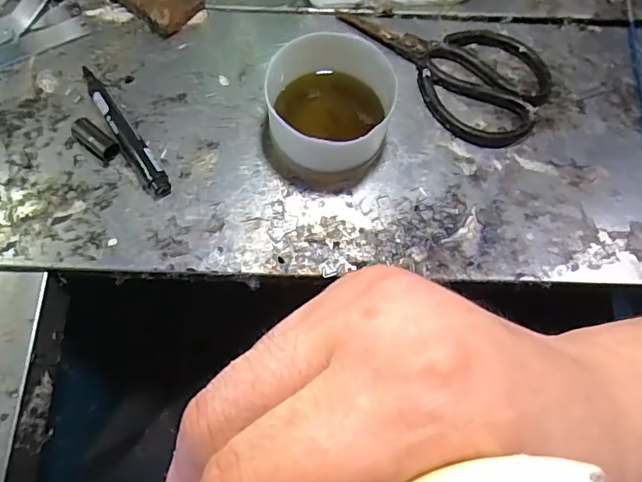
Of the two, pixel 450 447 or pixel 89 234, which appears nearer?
pixel 450 447

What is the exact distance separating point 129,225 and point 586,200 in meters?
0.352

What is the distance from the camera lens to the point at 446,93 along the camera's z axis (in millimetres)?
417

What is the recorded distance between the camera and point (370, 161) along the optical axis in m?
0.391

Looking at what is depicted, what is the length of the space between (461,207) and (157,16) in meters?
0.295

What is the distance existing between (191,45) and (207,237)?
17.2 centimetres

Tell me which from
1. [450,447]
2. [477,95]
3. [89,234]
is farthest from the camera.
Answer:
[477,95]

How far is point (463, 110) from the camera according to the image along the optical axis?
412mm

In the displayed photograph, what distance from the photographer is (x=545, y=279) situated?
370 millimetres

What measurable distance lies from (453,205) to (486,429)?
1.042 feet

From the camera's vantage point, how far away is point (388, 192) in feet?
1.279

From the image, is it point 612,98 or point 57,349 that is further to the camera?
point 612,98

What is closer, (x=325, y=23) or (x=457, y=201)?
(x=457, y=201)

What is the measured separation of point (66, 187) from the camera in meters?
0.378

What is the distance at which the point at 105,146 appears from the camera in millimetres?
375

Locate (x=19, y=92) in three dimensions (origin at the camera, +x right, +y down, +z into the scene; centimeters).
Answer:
(-24.4, -12.0, 40.3)

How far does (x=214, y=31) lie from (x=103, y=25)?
94mm

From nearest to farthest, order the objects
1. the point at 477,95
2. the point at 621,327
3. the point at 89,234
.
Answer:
the point at 621,327, the point at 89,234, the point at 477,95

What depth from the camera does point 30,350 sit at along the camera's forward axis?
346 millimetres

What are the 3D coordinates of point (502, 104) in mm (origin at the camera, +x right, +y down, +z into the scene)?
(148, -111, 406)

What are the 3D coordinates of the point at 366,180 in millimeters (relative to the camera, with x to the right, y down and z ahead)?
(35, -47, 391)

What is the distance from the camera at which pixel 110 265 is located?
0.362 metres
